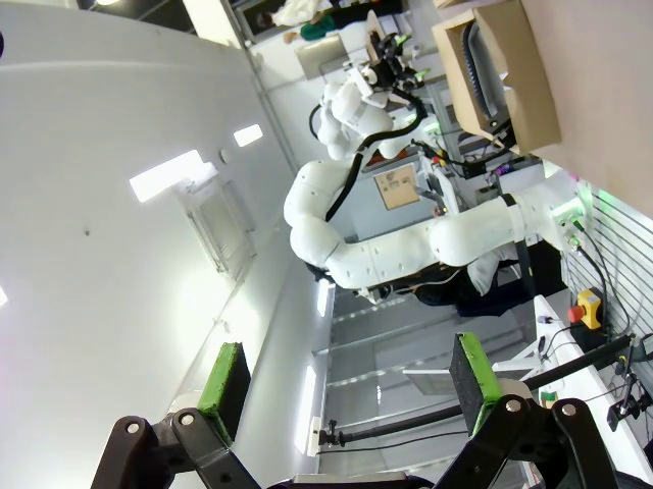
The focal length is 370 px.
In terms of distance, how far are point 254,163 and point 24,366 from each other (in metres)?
3.705

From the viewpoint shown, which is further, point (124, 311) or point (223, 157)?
point (223, 157)

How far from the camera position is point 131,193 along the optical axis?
86.90 inches

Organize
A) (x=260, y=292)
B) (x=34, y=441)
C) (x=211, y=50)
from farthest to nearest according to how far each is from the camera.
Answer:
(x=211, y=50), (x=260, y=292), (x=34, y=441)

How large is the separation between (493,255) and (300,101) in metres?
4.215

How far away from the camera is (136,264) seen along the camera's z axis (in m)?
2.093

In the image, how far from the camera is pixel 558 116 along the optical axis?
1.573ft

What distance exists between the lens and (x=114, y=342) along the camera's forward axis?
175.0 centimetres

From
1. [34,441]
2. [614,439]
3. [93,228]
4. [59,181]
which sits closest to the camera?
[614,439]

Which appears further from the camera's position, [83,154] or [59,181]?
[83,154]

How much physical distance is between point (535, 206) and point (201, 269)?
2.455m

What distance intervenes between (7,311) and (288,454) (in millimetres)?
2573

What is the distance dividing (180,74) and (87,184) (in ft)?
6.421

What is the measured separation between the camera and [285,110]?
18.782ft

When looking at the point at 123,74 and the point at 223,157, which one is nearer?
the point at 123,74

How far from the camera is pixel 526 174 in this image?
234.1cm

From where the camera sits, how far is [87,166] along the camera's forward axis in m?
1.867

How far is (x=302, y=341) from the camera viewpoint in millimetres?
4016

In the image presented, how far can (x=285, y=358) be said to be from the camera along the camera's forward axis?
3529 mm

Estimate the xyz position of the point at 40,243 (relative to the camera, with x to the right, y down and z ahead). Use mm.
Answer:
(-1407, -54, 1446)

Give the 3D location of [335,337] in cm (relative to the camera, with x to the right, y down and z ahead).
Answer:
(12.2, 110.3, 486.8)

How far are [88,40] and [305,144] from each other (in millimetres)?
4140

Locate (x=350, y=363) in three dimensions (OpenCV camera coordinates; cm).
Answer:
(30.3, 134.2, 447.2)
